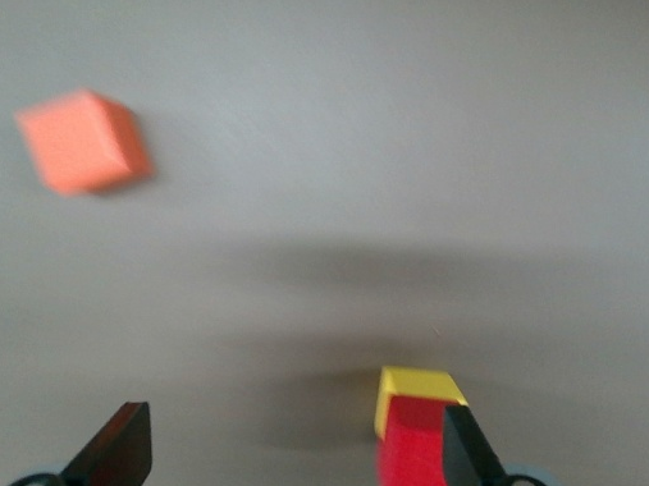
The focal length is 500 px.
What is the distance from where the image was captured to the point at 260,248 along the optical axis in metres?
0.367

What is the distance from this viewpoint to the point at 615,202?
0.361 metres

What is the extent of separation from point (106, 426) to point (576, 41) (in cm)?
37.2

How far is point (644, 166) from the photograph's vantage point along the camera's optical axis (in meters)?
0.357

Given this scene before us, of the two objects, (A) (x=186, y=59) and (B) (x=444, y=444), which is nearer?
(B) (x=444, y=444)

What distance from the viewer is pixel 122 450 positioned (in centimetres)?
13.1

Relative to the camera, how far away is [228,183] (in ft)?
1.180

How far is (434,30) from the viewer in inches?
13.53

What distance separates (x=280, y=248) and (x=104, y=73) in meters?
0.177

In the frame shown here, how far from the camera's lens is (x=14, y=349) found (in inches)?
14.88

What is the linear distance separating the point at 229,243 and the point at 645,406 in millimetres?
343

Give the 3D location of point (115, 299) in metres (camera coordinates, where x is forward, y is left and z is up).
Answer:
(0.372, 0.156, -0.042)

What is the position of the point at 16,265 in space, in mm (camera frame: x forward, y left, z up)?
(369, 229, -17)

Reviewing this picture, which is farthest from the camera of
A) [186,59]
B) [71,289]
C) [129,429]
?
[71,289]

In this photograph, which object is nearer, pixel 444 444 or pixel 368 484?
pixel 444 444

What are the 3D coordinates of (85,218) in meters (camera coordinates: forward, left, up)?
(0.364, 0.176, 0.018)

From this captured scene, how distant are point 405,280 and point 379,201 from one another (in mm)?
62

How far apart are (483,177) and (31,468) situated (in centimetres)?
41.2

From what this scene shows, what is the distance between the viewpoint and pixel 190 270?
36.9 centimetres

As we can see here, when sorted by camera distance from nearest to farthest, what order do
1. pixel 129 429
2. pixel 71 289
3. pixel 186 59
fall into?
pixel 129 429, pixel 186 59, pixel 71 289

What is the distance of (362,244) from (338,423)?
14.1cm

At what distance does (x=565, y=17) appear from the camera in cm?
34.2
